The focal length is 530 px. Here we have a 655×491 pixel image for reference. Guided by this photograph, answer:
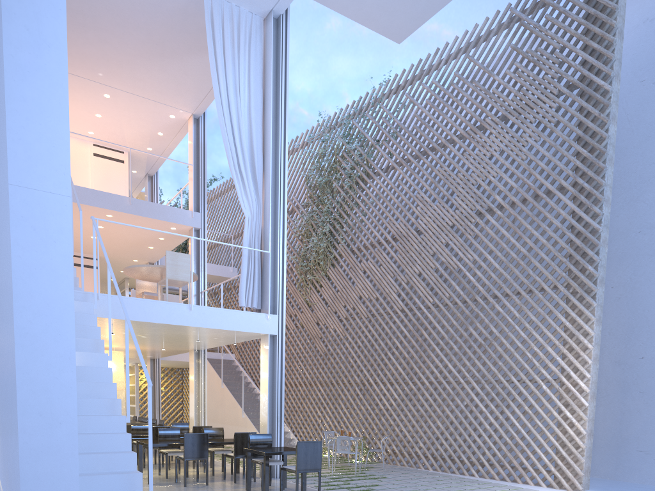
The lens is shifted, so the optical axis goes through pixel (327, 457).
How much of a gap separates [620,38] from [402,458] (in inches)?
154

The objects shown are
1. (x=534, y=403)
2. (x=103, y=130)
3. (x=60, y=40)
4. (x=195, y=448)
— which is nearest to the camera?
(x=60, y=40)

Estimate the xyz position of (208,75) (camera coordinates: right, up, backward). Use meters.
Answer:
(-1.13, 3.62, -4.99)

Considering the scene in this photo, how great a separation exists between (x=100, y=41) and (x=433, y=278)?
359cm

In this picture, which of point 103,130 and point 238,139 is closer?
point 238,139

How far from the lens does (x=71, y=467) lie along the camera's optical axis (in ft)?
6.42

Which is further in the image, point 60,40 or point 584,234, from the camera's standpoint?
point 584,234

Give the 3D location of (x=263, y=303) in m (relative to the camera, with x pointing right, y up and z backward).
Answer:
(-0.54, 1.30, -4.46)

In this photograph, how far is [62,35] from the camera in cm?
180

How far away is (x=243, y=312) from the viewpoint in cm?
426

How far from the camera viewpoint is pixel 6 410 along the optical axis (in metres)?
2.66

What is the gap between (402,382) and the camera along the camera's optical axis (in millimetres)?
5665

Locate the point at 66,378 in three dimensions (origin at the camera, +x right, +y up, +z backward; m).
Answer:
(-0.95, 0.29, -1.92)

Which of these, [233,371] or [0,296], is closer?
[0,296]

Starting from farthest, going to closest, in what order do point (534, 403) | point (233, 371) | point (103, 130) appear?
point (233, 371) → point (103, 130) → point (534, 403)

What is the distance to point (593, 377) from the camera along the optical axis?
14.0 ft

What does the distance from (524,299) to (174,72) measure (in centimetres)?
415

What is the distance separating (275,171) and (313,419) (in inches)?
125

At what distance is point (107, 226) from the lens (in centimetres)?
583

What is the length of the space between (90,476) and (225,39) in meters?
3.69

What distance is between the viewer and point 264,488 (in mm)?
3674

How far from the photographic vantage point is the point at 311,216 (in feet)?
22.0

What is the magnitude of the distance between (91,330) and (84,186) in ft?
13.6
